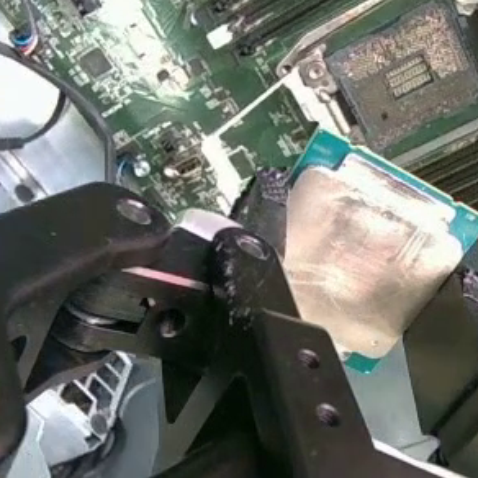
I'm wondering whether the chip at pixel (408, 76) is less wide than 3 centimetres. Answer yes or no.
No
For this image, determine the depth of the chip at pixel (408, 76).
About 0.290 metres
